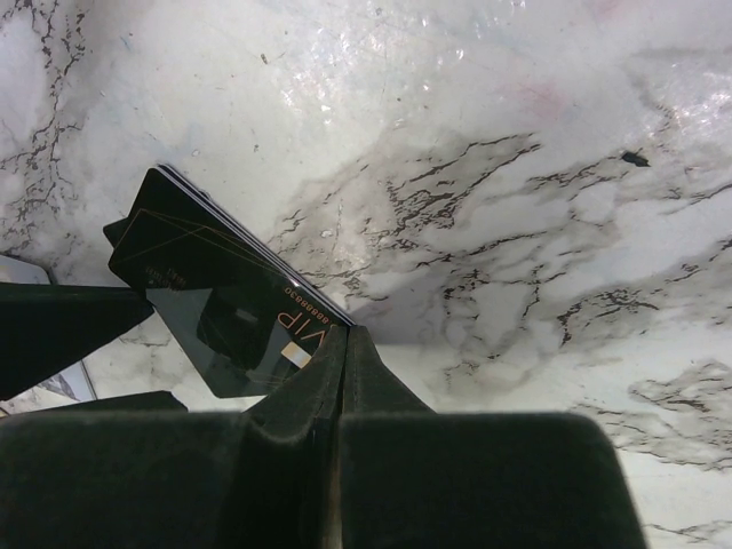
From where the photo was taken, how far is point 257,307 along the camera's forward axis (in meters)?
0.158

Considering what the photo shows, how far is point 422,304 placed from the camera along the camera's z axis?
0.138 m

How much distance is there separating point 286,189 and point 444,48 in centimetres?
5.8

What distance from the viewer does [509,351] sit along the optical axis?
13.7cm

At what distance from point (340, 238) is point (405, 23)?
0.195ft

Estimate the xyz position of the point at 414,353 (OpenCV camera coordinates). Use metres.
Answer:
(0.015, 0.026, 0.149)

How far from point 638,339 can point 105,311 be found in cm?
17.7

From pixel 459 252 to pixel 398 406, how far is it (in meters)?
0.057

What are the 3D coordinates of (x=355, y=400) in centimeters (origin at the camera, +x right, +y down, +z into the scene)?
(-0.3, 2.3, 8.5)

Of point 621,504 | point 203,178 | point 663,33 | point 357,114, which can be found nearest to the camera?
point 621,504

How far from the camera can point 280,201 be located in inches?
5.29

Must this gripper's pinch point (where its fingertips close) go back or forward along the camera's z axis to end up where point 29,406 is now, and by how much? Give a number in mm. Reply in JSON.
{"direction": "forward", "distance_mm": 115}

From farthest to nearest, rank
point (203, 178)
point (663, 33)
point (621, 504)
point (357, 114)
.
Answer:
point (203, 178) → point (357, 114) → point (663, 33) → point (621, 504)

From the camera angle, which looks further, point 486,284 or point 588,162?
point 486,284

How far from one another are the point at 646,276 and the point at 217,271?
13.0cm

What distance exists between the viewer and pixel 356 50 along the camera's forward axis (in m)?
0.106

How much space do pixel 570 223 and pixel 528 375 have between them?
2.05 inches

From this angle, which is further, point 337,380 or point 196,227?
point 196,227

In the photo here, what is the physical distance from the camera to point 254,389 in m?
0.183

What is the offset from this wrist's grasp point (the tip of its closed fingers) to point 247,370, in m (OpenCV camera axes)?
(-0.042, 0.017, 0.028)

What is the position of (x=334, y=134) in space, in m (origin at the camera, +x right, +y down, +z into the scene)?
(-0.009, -0.038, 0.118)

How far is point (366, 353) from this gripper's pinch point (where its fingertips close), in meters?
0.036

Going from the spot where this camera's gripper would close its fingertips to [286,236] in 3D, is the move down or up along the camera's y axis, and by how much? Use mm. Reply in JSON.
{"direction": "up", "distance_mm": 32}

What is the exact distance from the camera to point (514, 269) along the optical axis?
0.122 m

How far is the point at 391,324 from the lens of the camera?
0.146 m

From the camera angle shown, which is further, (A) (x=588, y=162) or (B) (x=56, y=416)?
(A) (x=588, y=162)

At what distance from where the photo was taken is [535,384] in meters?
0.140
